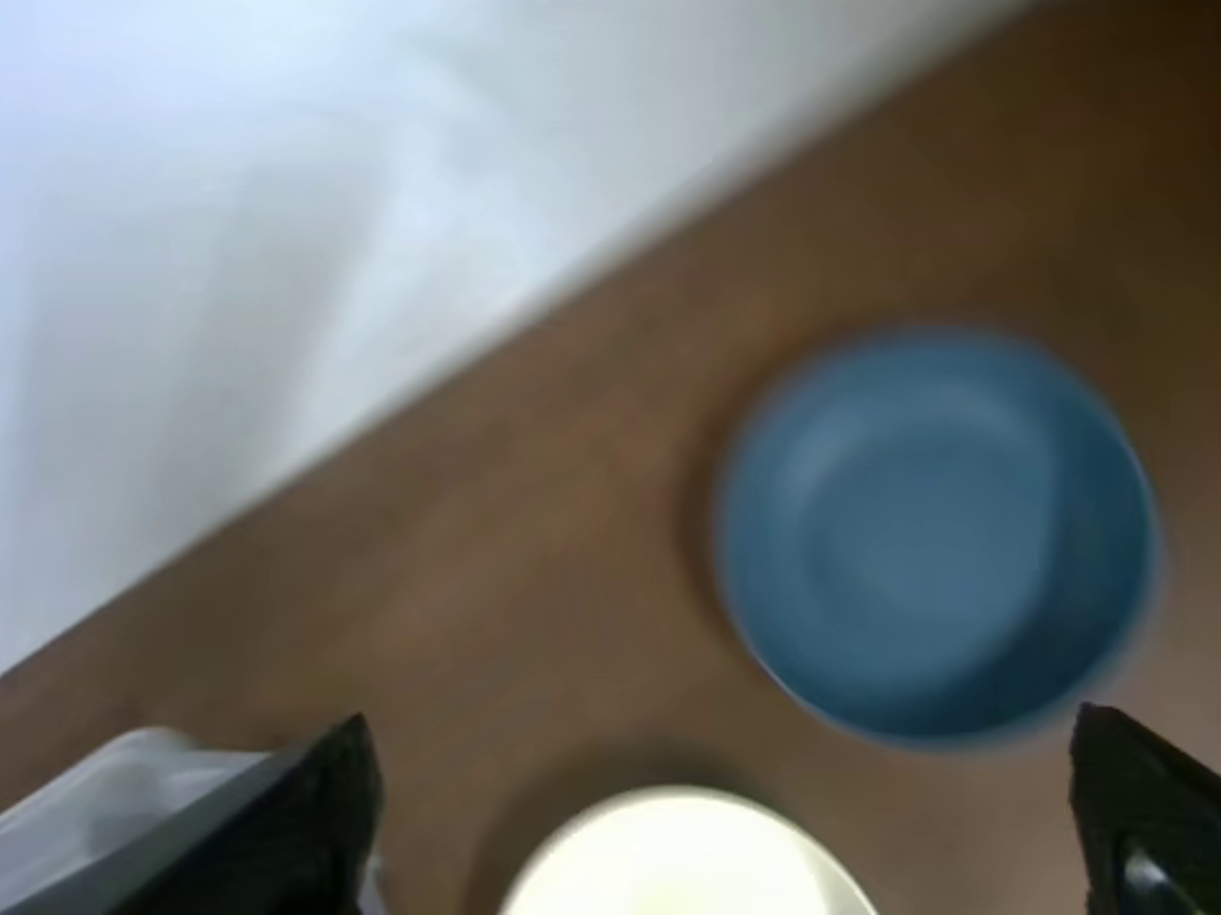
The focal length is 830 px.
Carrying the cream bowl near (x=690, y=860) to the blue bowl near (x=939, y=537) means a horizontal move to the right in the frame.
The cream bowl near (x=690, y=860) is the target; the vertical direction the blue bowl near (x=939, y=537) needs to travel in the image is down.
